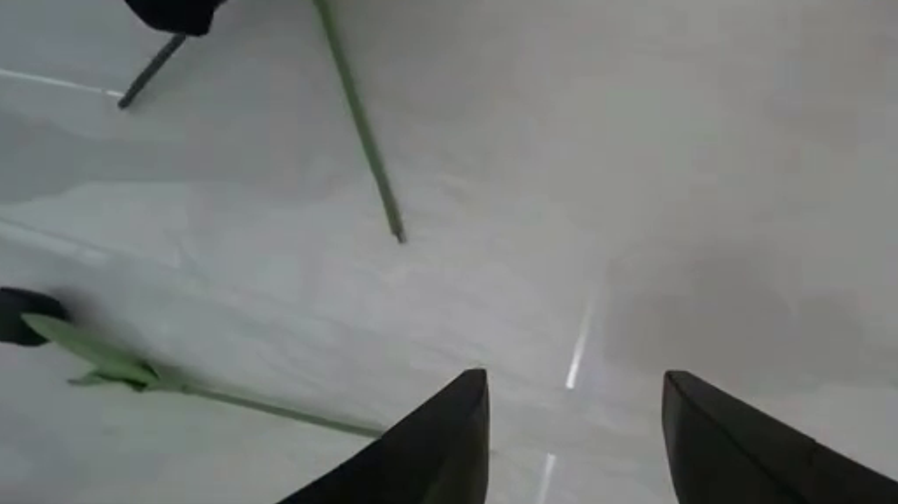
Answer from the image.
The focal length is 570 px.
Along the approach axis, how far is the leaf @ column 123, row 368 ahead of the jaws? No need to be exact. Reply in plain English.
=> The forward offset of the leaf @ column 123, row 368 from the gripper's fingertips along the gripper's axis is 20 cm.
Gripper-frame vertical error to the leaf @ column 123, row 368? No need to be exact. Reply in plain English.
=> In the gripper's frame, the vertical correction needed to align with the leaf @ column 123, row 368 is 10 cm down.
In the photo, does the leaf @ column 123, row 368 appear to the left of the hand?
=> Yes
